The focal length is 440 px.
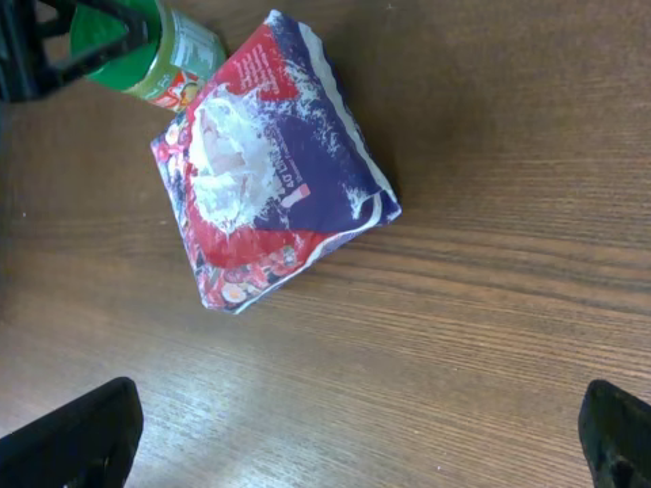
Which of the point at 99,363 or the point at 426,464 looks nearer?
the point at 426,464

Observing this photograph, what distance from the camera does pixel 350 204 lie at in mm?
213

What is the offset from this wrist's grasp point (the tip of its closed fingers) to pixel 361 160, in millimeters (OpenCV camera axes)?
(12, -77, 127)

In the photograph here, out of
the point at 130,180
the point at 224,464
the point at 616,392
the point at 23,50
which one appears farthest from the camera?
the point at 130,180

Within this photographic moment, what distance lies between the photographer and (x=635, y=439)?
0.072 metres

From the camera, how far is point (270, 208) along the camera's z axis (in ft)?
0.751

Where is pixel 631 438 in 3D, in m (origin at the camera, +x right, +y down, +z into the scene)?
(0.054, 0.034, 0.074)

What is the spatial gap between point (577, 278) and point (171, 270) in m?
0.294

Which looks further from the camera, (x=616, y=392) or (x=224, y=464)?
(x=224, y=464)

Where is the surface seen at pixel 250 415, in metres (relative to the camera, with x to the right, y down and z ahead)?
(-0.051, 0.118, 0.307)

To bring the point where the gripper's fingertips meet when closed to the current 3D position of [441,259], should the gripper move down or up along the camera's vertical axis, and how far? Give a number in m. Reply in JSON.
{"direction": "up", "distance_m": 0.026}

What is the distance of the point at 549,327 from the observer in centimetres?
20.4

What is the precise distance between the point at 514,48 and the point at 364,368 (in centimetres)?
19.5

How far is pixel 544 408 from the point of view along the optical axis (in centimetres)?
20.3

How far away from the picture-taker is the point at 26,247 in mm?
509

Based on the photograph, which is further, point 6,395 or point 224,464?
point 6,395

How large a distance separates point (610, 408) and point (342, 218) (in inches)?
5.89

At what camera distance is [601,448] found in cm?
8.3

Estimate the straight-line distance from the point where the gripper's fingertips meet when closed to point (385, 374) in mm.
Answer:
164

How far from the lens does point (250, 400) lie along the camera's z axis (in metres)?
0.308

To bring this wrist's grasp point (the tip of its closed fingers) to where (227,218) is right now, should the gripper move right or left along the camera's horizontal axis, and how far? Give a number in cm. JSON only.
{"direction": "left", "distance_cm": 5.9}

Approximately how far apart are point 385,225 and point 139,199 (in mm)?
245

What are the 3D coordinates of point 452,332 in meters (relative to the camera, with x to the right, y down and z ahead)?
(0.068, 0.047, 0.231)

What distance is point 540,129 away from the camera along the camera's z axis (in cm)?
21.2

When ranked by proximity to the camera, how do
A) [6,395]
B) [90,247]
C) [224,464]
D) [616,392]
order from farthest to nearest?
[6,395]
[90,247]
[224,464]
[616,392]

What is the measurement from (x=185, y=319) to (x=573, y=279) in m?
0.275

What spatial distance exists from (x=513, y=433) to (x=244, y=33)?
322 mm
